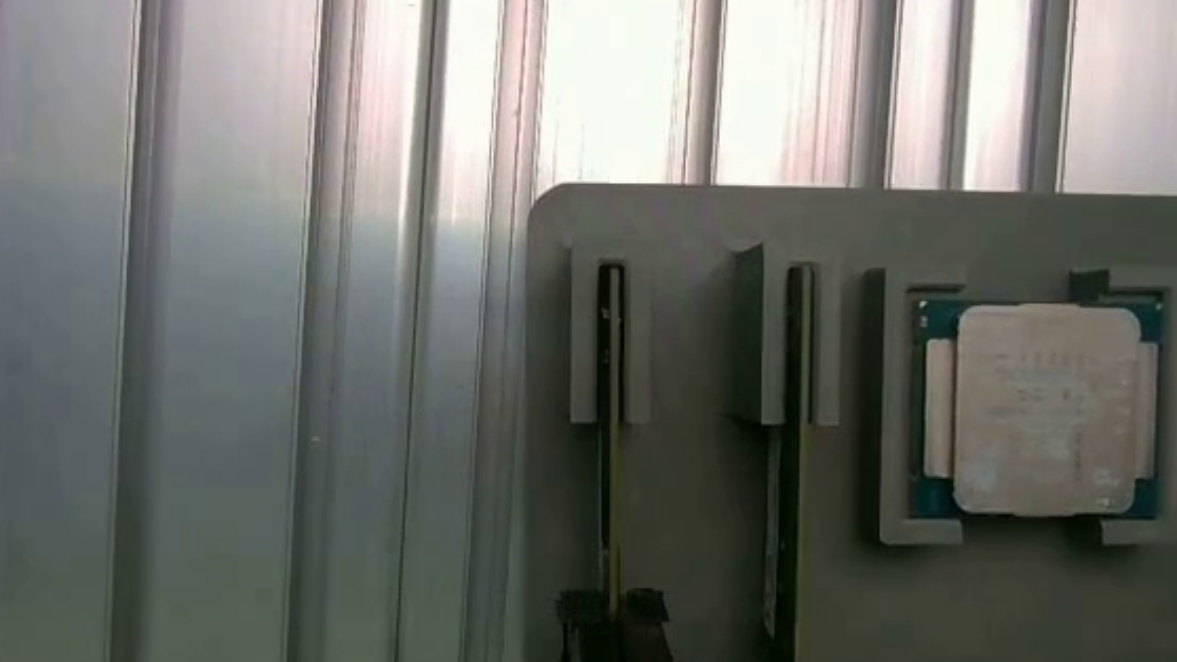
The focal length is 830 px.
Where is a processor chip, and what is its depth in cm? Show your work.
Position in the image: (1040, 407)
Opposite edges: (1053, 304), (1053, 515)
Size in pixels = 515 − 304 = 211 px
Physical size ≈ 4.3 cm
Depth = focal length × physical size / size in pixels = 830 × 4.3 / 211 = 16.9 cm
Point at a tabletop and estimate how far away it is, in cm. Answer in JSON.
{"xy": [220, 268], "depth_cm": 18.2}
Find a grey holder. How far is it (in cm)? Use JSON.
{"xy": [703, 268], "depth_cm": 17.8}
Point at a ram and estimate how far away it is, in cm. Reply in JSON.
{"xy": [612, 439], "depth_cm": 15.7}
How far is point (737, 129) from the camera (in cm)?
18.4
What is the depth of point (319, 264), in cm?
18.3
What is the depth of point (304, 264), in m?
0.183
